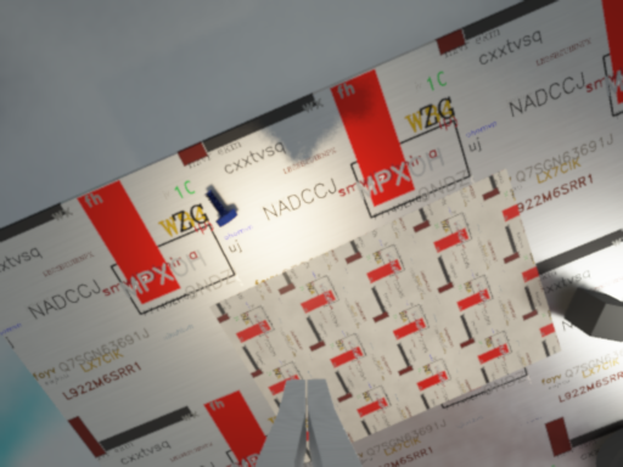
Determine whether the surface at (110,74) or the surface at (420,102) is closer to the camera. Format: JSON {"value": "surface at (420,102)"}
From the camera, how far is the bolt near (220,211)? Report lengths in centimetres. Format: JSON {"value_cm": 32.4}
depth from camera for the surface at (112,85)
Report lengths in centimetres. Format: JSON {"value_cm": 102.9}
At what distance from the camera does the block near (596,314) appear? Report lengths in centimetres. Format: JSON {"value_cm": 35.9}
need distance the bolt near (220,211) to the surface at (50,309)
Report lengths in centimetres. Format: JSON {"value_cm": 18.3}
